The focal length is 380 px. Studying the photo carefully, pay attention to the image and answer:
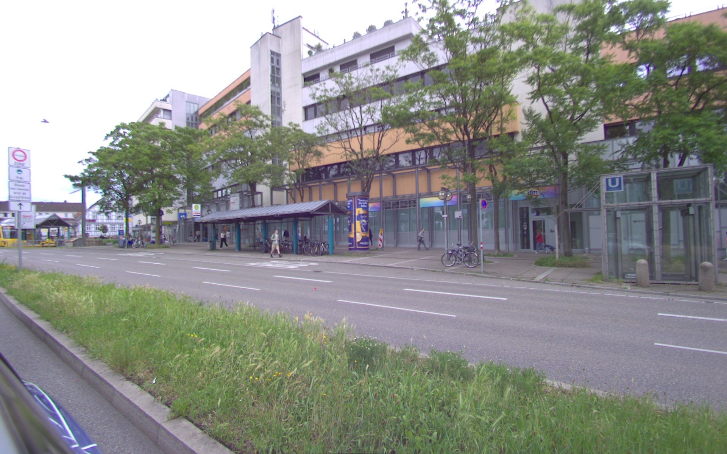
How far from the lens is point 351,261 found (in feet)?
71.1

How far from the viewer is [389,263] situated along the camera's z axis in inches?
789

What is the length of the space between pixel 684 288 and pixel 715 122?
19.1 ft

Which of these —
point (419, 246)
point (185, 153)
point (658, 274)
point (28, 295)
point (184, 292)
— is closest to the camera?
point (28, 295)

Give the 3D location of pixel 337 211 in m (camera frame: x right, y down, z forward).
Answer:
(-1.44, -0.98, 27.29)

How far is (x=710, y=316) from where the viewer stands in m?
7.39

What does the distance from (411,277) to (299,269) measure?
637 centimetres

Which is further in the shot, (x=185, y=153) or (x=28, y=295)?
(x=185, y=153)

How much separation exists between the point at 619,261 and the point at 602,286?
5.85ft

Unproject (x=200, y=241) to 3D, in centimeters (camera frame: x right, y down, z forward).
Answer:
(-2141, 209, 5132)

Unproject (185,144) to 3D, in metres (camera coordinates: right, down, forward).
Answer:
(-17.44, -8.02, 38.22)

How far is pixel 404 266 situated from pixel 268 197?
94.3ft

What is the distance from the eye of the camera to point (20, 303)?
7.15 meters

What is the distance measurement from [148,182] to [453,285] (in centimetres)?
3628

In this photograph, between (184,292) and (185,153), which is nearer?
(184,292)

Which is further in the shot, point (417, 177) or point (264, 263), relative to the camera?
point (417, 177)

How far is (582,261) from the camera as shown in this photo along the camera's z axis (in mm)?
16926

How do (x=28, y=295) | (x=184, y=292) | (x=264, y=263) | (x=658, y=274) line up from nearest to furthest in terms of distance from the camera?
(x=28, y=295) → (x=184, y=292) → (x=658, y=274) → (x=264, y=263)

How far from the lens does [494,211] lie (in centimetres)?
2379

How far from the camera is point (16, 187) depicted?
39.3 feet

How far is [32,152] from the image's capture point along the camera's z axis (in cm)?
1234

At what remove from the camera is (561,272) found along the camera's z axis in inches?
597

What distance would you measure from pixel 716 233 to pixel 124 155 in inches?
1641
